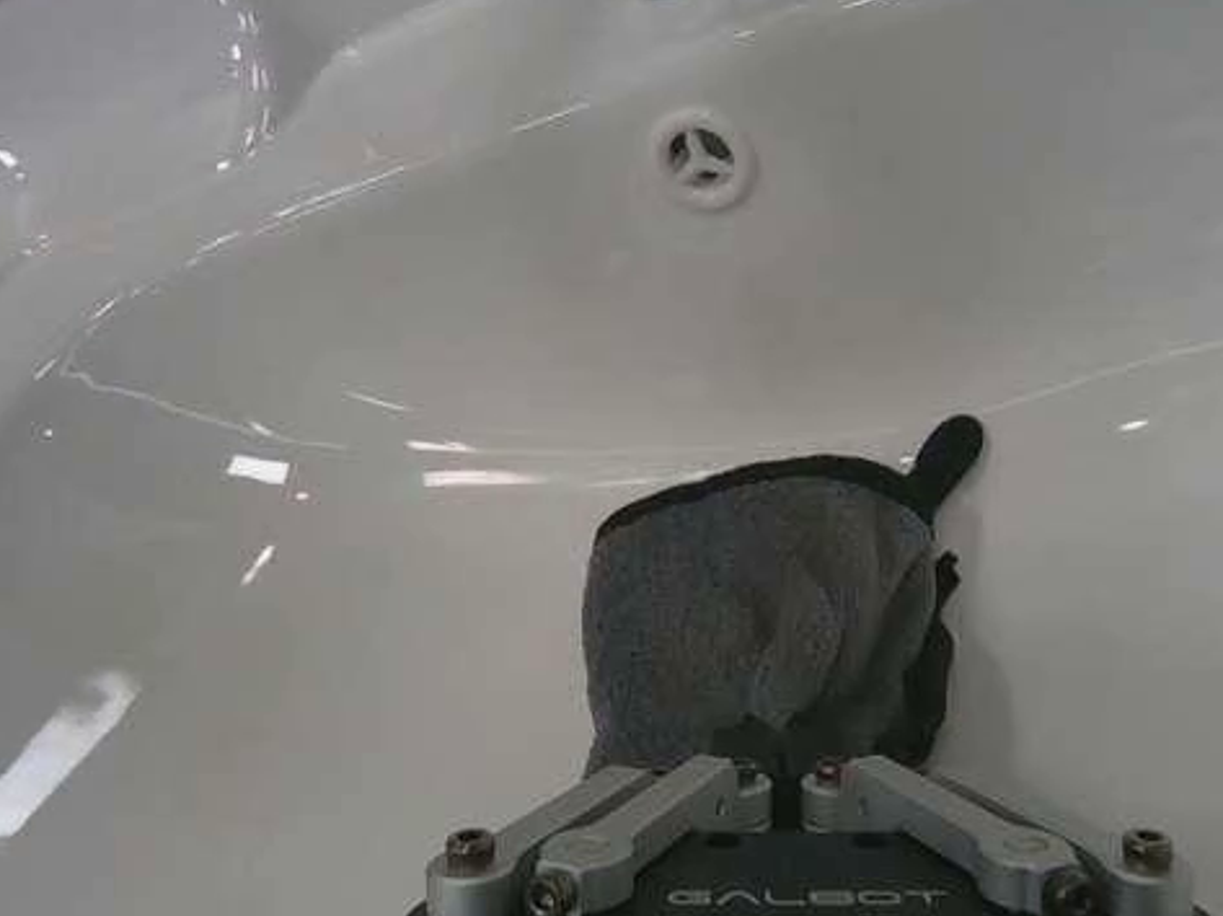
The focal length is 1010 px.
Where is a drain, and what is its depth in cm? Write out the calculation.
Location: (701, 156)
Edge pixels: (703, 109), (703, 208)
Size in the image = 208 - 109 = 99 px
Physical size ≈ 2.6 cm
Distance from the camera = focal length × physical size / size in the image = 1010 × 2.6 / 99 = 26.5 cm
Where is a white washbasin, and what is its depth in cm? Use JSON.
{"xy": [340, 304], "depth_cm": 34.2}
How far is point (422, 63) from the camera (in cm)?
33.6
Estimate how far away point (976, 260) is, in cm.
26.4
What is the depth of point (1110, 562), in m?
0.257
